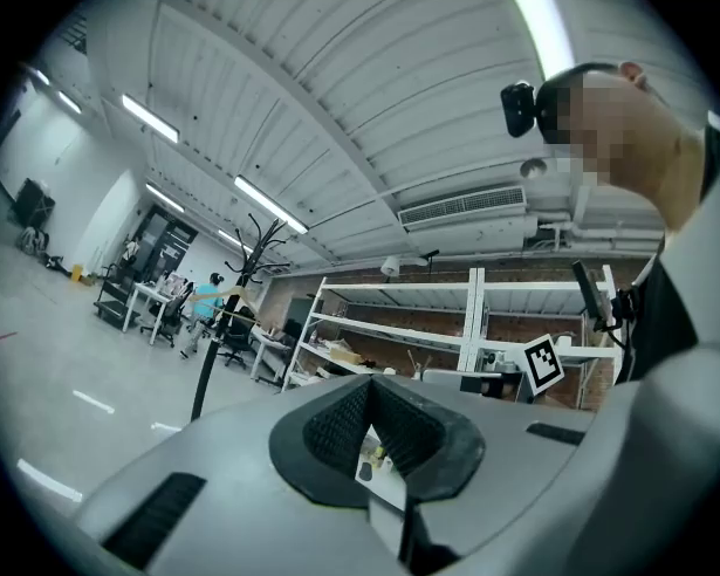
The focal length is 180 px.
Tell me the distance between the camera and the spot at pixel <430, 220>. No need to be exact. 169 centimeters
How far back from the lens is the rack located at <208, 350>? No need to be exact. 72 centimeters
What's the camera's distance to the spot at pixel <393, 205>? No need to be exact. 192 centimeters
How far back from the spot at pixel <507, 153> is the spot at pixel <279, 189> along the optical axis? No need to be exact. 134 centimeters
